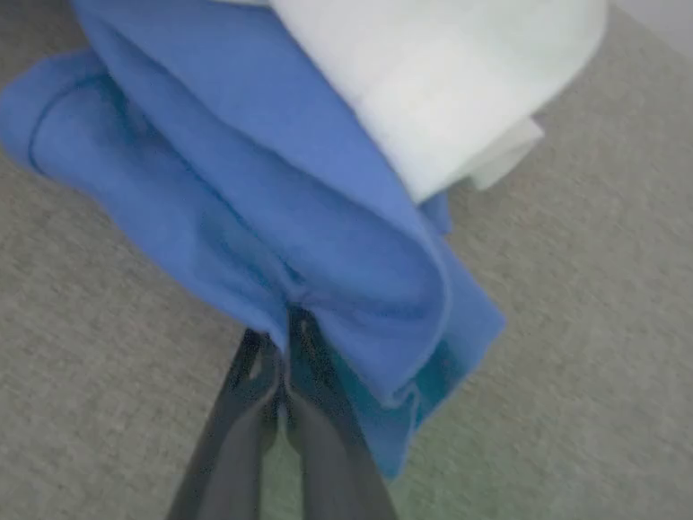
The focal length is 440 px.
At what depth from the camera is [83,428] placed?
86 mm

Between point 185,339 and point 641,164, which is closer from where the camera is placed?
point 185,339

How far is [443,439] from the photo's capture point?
0.383 ft

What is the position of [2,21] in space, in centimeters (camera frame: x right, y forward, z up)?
(-8.8, 10.1, 6.2)

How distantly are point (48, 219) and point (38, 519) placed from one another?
0.209 ft

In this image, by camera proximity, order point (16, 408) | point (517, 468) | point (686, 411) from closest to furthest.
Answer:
point (16, 408), point (517, 468), point (686, 411)

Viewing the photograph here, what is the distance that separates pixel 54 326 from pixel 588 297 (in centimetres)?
15.3

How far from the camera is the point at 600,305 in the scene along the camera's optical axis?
0.498 ft

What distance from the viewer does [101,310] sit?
0.093m

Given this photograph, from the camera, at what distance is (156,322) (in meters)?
0.096

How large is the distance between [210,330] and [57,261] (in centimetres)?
3.8

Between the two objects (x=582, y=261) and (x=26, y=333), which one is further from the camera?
(x=582, y=261)

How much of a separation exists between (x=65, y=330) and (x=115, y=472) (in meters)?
0.032

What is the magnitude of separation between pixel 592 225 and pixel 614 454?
0.238 feet

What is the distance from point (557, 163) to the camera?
0.538ft

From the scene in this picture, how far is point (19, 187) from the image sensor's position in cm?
9.3

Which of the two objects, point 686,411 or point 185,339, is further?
point 686,411

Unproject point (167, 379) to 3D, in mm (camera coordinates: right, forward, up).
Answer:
(-40, 94, -27)

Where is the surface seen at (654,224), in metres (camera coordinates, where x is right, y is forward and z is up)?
(0.111, 0.175, 0.013)

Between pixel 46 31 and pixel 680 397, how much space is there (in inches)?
8.60

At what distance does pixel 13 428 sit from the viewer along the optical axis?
0.081m

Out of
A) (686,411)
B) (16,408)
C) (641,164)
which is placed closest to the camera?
(16,408)

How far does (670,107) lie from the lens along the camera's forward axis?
0.200 metres
